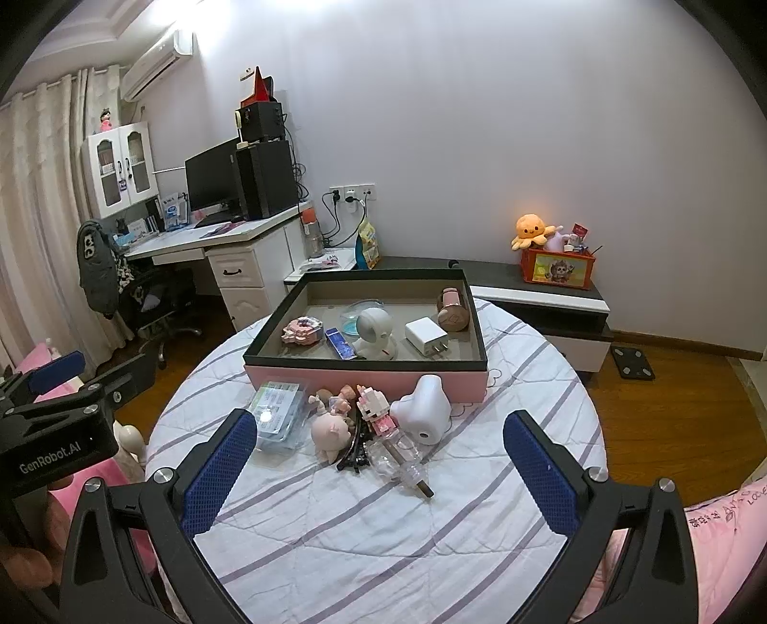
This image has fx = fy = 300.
Determine whether the white charger at 424,334 is wider than 4.3 cm.

yes

Where along the depth axis is the storage box at 541,267, counting from the camera? Report lengths in cm.

111.5 cm

Judging from the image, how far is the storage box at 541,267 from the white charger at 424,334? Report lengths in cm.

101.4 cm

Tell me how far into the scene the white charger at 424,334 sits, measured from the camera. Report lengths in cm.

38.2 cm

